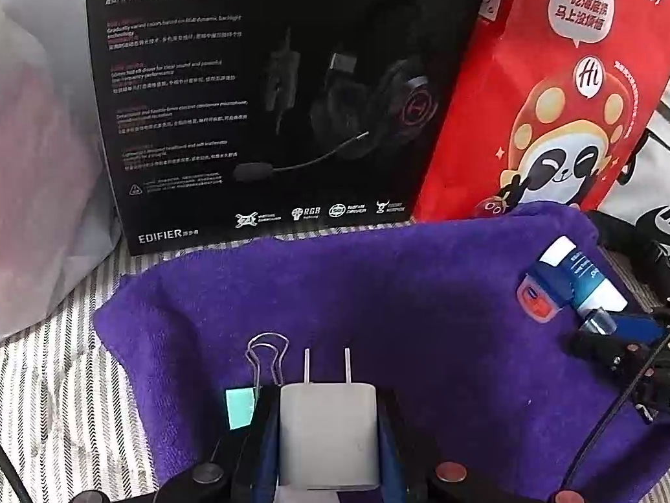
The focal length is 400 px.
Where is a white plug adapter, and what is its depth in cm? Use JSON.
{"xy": [327, 423], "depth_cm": 10.2}
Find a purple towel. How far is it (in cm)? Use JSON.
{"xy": [424, 306], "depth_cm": 24.5}
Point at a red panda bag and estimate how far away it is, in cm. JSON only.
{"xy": [579, 37], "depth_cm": 18.2}
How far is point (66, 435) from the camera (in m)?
0.168
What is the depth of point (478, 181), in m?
0.260
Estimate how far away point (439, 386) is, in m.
0.213
